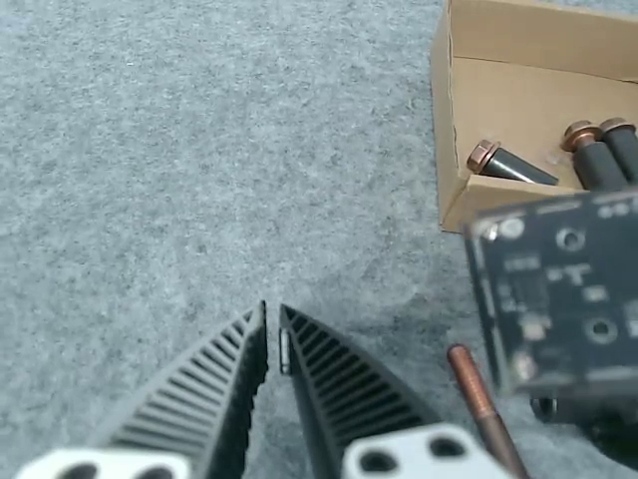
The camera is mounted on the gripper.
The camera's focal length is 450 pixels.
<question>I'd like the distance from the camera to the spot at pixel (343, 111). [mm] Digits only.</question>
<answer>278</answer>
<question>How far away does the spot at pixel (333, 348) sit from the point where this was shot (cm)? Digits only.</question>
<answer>10.7</answer>
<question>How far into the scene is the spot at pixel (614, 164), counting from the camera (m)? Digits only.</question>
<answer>0.239</answer>
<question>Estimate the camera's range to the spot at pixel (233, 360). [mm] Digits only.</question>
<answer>100</answer>
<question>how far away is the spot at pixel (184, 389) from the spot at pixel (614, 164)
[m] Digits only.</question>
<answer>0.246</answer>
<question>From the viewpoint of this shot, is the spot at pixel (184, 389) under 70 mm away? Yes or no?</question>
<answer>No</answer>
